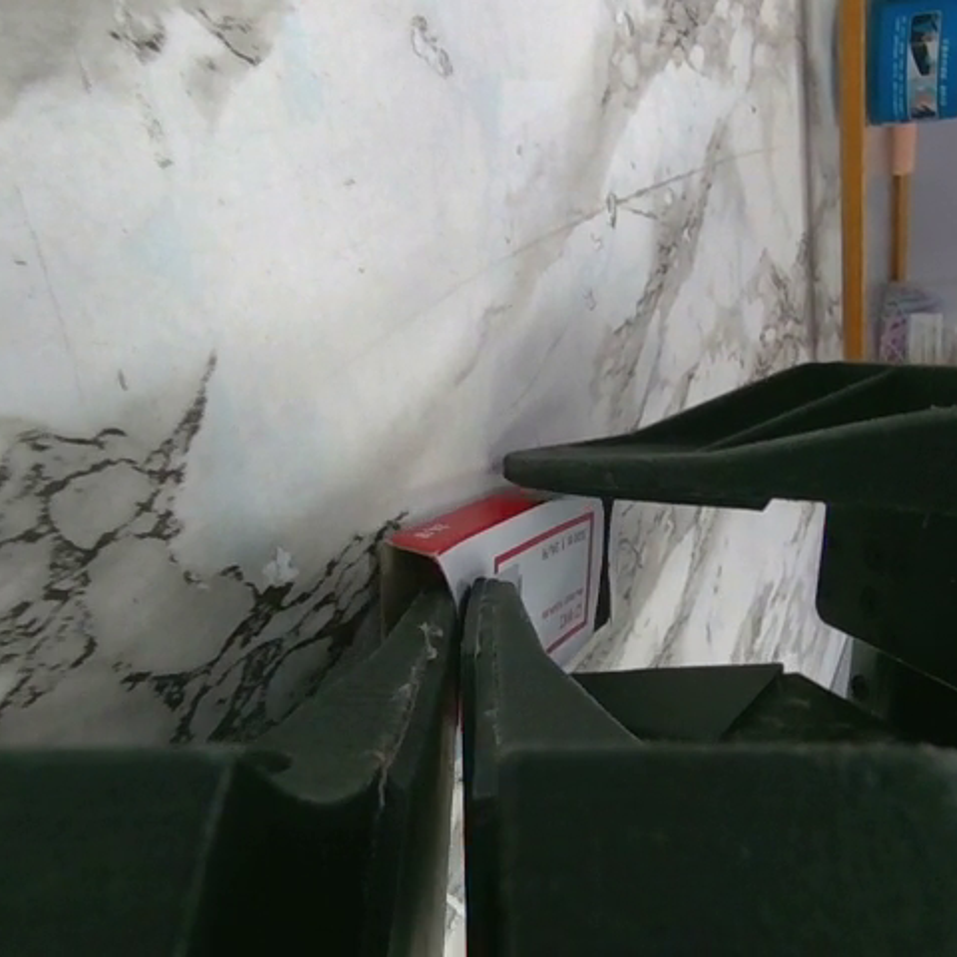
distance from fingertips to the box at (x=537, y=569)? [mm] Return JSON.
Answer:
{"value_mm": 25}
